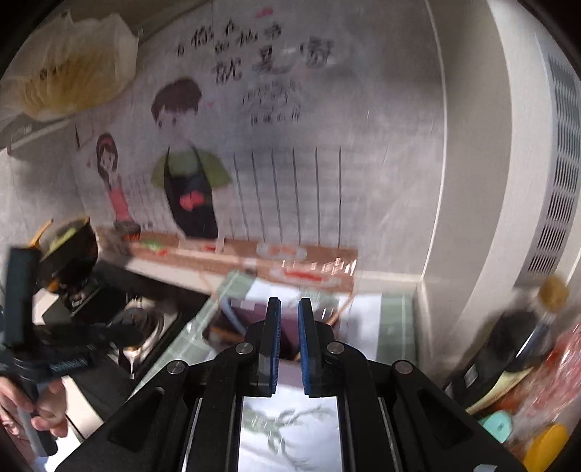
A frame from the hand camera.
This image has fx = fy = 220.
Estimate the true distance between the purple box near x=254, y=312 and the worktop near x=394, y=327. A rough figure will do.
0.26 m
Can you tell how far the purple box near x=254, y=312 is from the camera? A rough figure will do.
0.34 m
How far apart, point to point, are the spot at x=349, y=314 and the spot at x=339, y=129? A rough figure will do.
0.35 m
